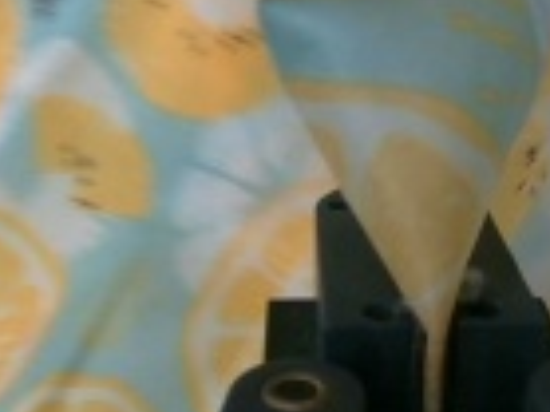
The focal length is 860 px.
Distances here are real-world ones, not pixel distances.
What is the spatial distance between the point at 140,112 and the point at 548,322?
0.118 meters

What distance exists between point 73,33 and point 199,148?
0.141 feet

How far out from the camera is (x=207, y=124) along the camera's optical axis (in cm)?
17.3

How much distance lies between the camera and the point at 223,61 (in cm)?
17.4

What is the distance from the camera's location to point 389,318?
0.081m

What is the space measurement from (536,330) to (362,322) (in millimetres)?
16

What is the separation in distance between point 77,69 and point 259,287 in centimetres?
6.6

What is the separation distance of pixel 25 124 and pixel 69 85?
0.013 metres

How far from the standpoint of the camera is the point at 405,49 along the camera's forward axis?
0.085 metres

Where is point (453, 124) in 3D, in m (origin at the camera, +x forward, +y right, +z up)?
(0.084, 0.018, 0.008)

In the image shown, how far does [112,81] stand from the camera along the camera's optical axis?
0.605 ft

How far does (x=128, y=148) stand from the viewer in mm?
180

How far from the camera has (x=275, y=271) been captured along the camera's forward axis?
15.9 cm

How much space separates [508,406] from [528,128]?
0.028 meters

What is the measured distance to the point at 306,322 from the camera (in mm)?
93

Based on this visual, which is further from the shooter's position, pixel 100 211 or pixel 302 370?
pixel 100 211

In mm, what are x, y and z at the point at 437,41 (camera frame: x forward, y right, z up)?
(85, 16, 16)

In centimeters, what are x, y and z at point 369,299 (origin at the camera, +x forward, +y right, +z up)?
(8.4, 0.9, -0.9)

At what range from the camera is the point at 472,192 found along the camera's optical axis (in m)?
0.084
